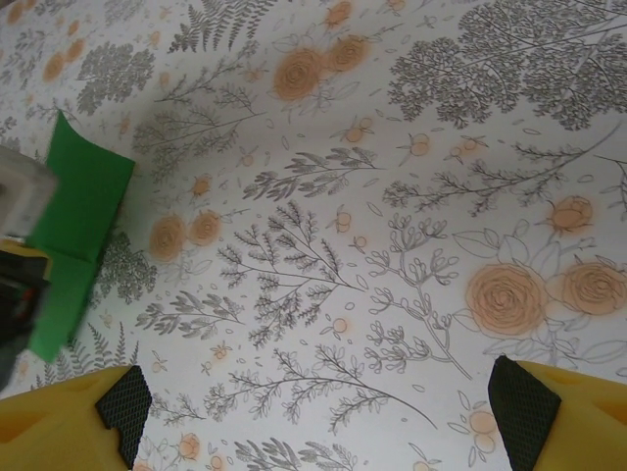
[request] Depth of the spot at (204, 193) from the viewer? No need to be exact.
[reply] 32 cm
[request] From the viewpoint of this shot, is the paper at (83, 210) under 60 cm away? Write 1 for yes and 0 for no.
[reply] 1
[request] Please tell me the depth of the spot at (159, 156) as seen from the camera. No need to be exact.
[reply] 35 cm
[request] How far into the scene is the spot at (286, 343), counting from the camera? No need to be exact.
[reply] 26 cm
[request] Going by depth from the camera, is the spot at (448, 241) the nearer one relative to the spot at (189, 276)? Write 1 for yes and 0 for no.
[reply] 1
[request] i need the depth for the spot at (24, 110)
No need to be exact.
[reply] 48 cm
[request] Where along the depth axis is the spot at (610, 398), counting from the camera? No need to be exact.
[reply] 7 cm
[request] Tell me how far it is between the spot at (159, 156) and the paper at (83, 210). No need to be exact.
[reply] 9 cm
